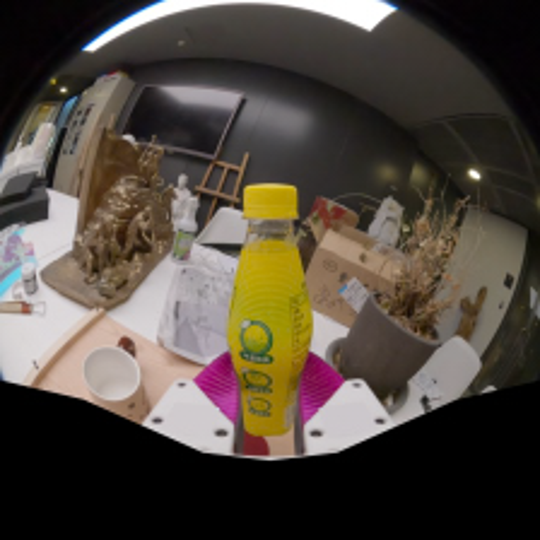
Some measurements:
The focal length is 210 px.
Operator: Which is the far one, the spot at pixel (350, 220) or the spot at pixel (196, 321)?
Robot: the spot at pixel (350, 220)
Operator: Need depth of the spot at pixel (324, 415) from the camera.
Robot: around 72 mm
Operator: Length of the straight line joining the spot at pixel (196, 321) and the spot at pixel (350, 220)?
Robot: around 1760 mm
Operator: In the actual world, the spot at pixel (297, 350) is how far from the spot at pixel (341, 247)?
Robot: around 637 mm
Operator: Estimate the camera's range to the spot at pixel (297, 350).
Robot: around 108 mm
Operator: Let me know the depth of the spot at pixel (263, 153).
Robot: around 2103 mm
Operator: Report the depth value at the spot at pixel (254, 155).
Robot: around 2108 mm
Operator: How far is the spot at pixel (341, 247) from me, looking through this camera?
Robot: around 691 mm
